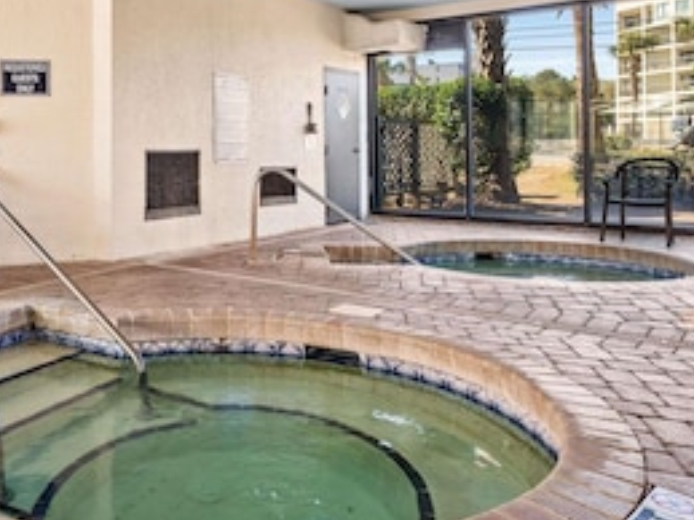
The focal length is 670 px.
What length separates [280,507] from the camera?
2.55 metres

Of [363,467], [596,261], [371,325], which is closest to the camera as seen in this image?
[363,467]

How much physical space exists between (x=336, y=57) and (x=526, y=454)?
20.0ft

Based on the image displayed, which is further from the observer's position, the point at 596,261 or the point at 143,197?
the point at 596,261

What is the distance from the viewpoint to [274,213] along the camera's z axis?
7.19 meters

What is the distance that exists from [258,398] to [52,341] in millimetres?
1292

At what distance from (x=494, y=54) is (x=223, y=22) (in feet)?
11.9

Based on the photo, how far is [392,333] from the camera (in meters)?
3.51

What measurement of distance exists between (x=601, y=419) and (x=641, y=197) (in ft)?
18.4

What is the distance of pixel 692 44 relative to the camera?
7384 millimetres

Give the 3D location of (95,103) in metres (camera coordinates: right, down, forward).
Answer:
(-2.08, -1.29, 5.07)

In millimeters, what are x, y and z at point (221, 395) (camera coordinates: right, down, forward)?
(-653, 645, 3375)

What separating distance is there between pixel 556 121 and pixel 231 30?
13.0ft

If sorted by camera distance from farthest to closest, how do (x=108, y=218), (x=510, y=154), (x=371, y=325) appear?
1. (x=510, y=154)
2. (x=108, y=218)
3. (x=371, y=325)

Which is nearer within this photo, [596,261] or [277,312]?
[277,312]

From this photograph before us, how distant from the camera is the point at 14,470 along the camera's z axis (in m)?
2.53

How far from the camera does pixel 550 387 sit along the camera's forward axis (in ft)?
9.23

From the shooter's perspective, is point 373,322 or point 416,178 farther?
point 416,178

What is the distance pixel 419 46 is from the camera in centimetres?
819

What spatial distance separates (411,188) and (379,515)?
6.64m

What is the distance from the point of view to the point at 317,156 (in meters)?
7.77

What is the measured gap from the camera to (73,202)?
512 centimetres

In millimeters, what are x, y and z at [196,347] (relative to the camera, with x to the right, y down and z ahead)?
(-853, 460, 3693)
